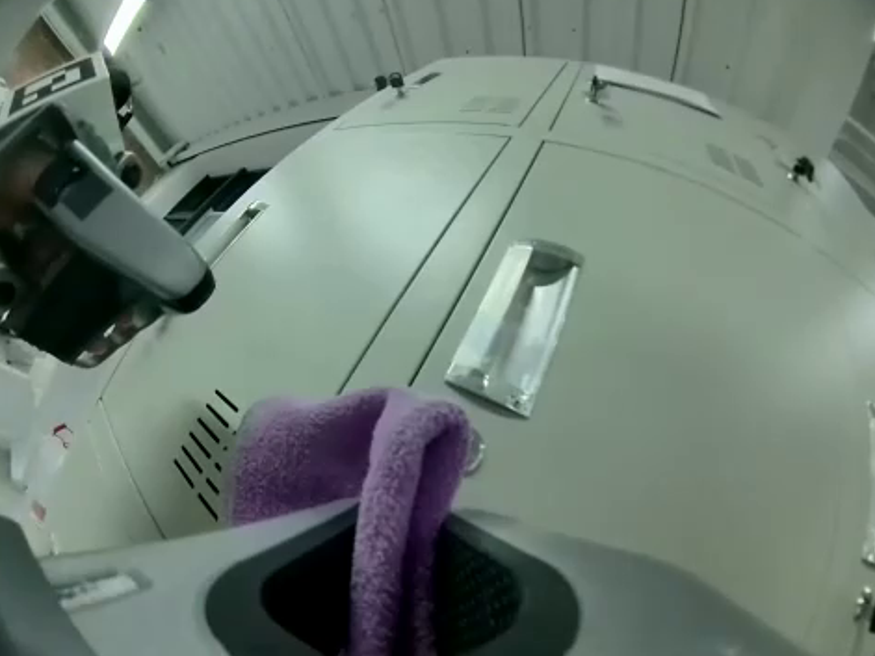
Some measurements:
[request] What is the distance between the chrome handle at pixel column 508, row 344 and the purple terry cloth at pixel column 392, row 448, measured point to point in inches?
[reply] 3.4
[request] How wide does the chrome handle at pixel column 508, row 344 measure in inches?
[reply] 1.7
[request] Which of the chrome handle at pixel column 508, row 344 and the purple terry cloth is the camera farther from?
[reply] chrome handle
